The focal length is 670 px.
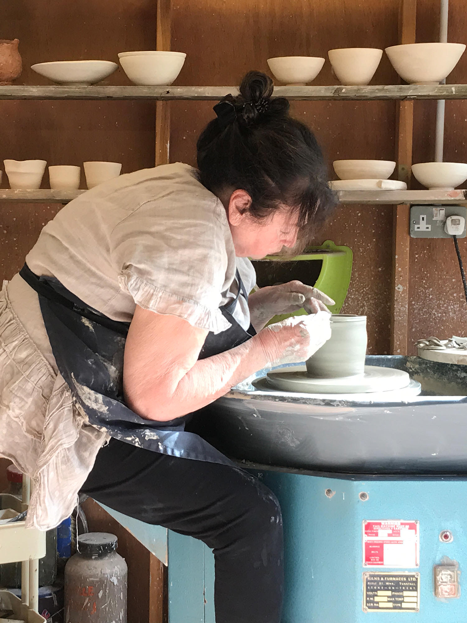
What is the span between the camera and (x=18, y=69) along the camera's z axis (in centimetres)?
218

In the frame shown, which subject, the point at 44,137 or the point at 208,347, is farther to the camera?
the point at 44,137

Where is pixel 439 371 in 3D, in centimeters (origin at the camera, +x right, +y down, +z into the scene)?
(49, 14, 160)

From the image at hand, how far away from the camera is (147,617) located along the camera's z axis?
2428mm

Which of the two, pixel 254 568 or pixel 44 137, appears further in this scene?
pixel 44 137

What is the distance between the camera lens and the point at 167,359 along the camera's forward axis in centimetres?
108

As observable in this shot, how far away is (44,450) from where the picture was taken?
111 cm

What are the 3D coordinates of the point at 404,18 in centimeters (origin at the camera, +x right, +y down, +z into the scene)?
(57, -97, 221)

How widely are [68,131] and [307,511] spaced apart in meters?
1.74

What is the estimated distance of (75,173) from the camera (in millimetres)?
2143

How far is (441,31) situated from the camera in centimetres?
223

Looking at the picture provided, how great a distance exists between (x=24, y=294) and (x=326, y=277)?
1269mm

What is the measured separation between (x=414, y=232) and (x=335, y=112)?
51cm

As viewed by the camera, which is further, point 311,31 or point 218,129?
point 311,31

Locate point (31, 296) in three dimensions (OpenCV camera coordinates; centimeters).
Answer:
(-36, -3, 120)

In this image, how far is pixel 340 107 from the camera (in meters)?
2.35

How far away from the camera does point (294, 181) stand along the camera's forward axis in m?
1.15

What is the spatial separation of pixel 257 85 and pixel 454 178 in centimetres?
107

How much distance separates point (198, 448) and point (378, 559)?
35 centimetres

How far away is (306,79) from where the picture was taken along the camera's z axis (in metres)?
2.06

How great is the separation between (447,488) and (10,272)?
182 cm
